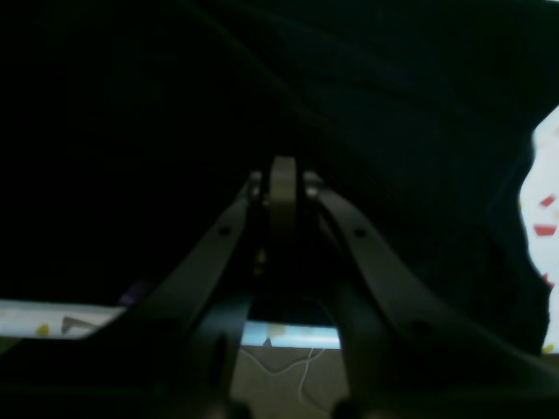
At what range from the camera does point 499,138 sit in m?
0.169

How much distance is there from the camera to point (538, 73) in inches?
6.82

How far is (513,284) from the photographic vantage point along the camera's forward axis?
17.8 cm

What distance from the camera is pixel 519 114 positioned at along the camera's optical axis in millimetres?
173

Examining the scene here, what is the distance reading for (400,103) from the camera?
16.4 cm

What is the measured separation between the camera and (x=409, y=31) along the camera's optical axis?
163 mm

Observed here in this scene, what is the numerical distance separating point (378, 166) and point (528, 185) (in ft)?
0.316

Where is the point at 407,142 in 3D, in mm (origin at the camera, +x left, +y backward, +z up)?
(-67, -166, 35)

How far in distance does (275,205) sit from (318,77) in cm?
9.3

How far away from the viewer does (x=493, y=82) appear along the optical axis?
0.166 meters

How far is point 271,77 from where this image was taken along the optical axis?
15.4 centimetres

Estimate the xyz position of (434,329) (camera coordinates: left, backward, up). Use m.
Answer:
(-0.028, -0.056, -0.021)

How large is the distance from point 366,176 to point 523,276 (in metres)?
0.114

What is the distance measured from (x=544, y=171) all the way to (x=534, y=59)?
0.209 feet

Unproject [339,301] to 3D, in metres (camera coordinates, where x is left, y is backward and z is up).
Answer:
(-0.016, -0.083, -0.024)

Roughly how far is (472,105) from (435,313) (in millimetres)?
148

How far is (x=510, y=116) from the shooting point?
171 mm

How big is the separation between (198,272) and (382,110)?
5.25 inches
